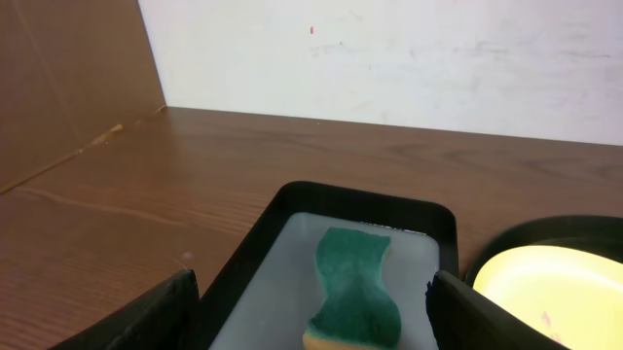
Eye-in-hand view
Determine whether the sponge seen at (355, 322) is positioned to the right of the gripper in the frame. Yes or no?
Yes.

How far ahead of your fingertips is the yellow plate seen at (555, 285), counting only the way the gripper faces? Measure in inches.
Estimated 5.5 inches.

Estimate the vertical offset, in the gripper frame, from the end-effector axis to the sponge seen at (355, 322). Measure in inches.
The up/down offset of the sponge seen at (355, 322) from the tool axis, in the end effector's frame, is 4.9 inches down.

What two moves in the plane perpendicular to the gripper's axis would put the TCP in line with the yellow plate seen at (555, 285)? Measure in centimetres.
The gripper should go 21.9 centimetres to the right and 14.2 centimetres down.

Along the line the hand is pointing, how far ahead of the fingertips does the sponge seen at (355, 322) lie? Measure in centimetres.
8.8 centimetres ahead.

